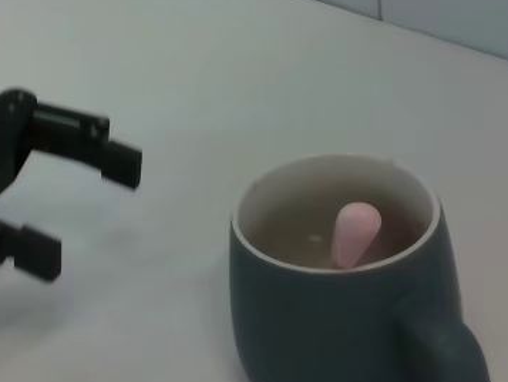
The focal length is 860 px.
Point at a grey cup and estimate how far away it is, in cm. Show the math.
Location: (353, 355)
Opposite edges: (235, 336), (458, 291)
Size in pixels = sqrt((458 - 235)**2 + (336 - 291)**2) = 227 px
True size ~ 9.0 cm
Distance = focal length * true size / size in pixels = 860 * 9.0 / 227 = 34.1 cm
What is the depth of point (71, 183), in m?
0.543
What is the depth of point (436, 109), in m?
0.547
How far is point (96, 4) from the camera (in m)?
0.807
